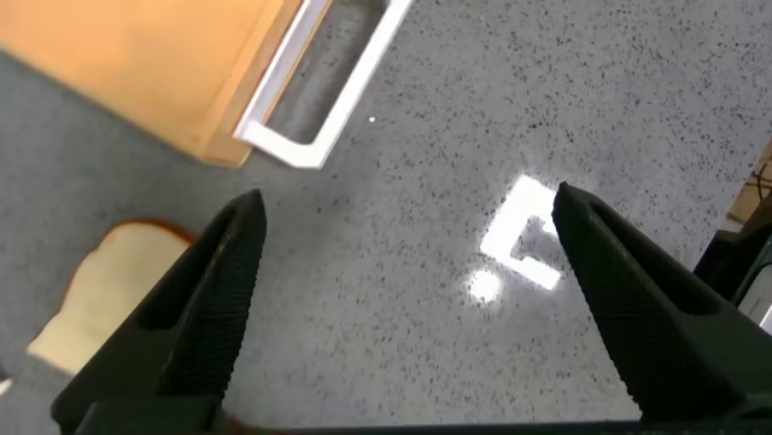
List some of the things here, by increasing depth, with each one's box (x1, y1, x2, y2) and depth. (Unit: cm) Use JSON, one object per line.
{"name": "wooden box", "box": [0, 0, 302, 166], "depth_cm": 22.4}
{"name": "bread slice", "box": [27, 221, 192, 375], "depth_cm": 28.3}

